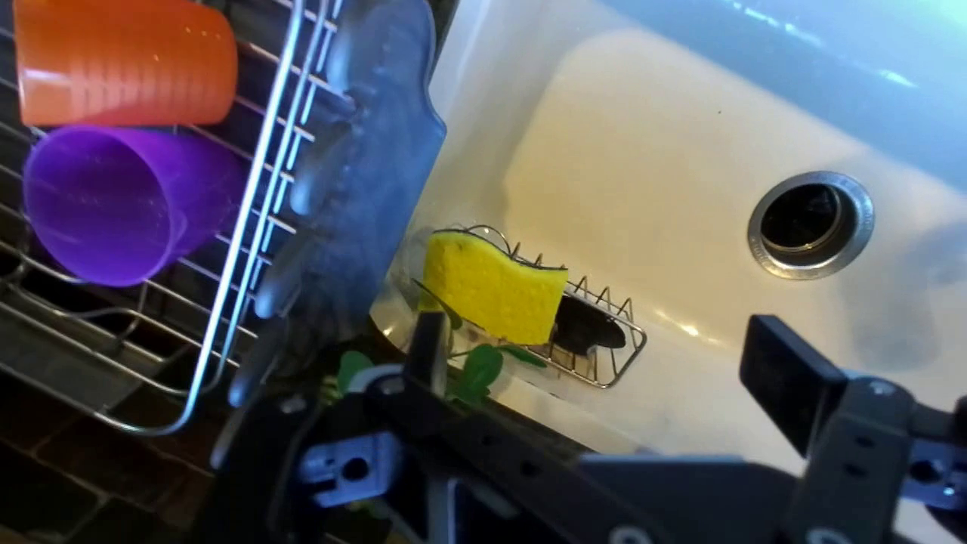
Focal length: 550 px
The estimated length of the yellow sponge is 0.113 metres.
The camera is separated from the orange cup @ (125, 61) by 0.256 metres.
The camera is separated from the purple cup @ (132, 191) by 0.298 metres.
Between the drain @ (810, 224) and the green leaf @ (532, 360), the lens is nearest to the green leaf.
